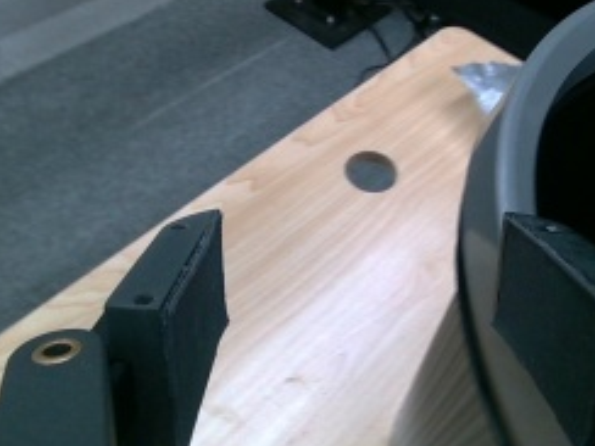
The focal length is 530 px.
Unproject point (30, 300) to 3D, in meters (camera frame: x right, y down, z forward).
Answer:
(-0.555, 0.163, 1.118)

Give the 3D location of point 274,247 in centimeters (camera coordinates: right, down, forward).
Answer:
(-1.9, 2.0, 44.5)

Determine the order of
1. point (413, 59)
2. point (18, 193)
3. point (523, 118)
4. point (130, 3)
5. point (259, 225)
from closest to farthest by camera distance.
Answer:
point (523, 118)
point (259, 225)
point (413, 59)
point (18, 193)
point (130, 3)

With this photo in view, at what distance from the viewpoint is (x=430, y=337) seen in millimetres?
405

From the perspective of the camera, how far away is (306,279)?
42.9cm

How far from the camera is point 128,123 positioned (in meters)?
1.41

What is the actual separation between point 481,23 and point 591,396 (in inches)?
64.32

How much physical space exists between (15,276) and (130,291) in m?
1.22

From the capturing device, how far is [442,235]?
1.502 ft

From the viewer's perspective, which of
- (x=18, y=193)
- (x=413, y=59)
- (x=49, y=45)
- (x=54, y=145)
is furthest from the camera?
(x=49, y=45)

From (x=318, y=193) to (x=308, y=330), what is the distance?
0.430 ft

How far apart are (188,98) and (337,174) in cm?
107.3

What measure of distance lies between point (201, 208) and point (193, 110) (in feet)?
3.40

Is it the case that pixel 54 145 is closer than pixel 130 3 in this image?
Yes

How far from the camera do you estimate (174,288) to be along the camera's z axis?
78 mm

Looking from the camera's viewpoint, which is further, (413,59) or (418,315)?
(413,59)

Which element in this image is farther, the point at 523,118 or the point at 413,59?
the point at 413,59

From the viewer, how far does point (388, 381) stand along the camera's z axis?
1.261 feet

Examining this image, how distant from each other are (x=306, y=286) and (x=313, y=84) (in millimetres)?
1172

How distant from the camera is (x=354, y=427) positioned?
0.37m

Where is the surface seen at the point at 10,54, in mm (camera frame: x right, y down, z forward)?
(-828, -487, 1547)

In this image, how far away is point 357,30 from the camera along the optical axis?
1628mm

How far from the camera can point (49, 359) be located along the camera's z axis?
0.07 meters
